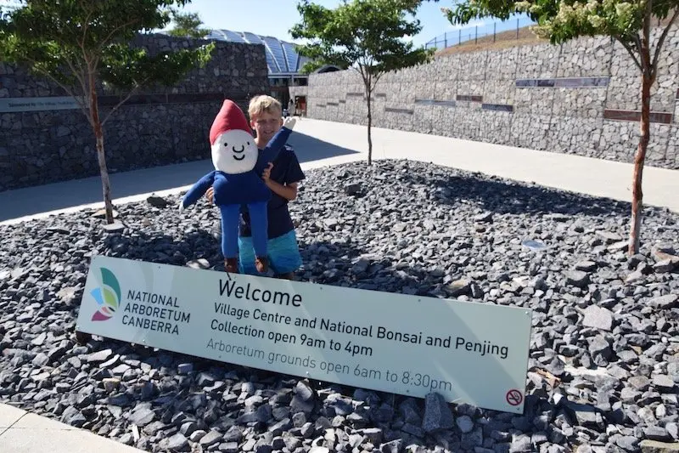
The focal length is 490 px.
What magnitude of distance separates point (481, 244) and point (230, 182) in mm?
3480

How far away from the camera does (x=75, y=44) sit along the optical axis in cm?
598

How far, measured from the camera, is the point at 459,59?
18.5 m

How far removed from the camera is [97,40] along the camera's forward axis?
6.03m

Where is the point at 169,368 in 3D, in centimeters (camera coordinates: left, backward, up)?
(115, -336, -96)

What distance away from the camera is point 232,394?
9.99ft

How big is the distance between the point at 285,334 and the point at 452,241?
3185mm

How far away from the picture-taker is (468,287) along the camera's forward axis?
4430 millimetres

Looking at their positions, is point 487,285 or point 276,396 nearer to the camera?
point 276,396

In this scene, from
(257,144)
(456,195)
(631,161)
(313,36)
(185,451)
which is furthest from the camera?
(631,161)

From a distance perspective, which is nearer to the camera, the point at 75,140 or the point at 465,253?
the point at 465,253

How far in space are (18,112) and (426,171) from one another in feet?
29.3

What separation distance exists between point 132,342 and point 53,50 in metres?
4.88

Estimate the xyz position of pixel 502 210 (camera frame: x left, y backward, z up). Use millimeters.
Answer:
(-2414, -7305, 238)

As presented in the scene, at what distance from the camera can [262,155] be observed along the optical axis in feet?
10.5

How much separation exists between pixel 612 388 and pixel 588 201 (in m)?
5.93

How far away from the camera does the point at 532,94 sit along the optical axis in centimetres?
1540

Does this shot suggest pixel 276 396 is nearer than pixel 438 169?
Yes

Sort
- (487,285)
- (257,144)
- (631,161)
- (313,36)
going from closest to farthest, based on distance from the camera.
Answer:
(257,144) < (487,285) < (313,36) < (631,161)

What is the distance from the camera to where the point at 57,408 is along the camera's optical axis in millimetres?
3037

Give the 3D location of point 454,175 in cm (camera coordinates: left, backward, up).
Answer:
(-235, -1010, 104)

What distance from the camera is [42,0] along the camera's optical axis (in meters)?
5.45

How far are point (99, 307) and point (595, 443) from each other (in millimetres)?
3238
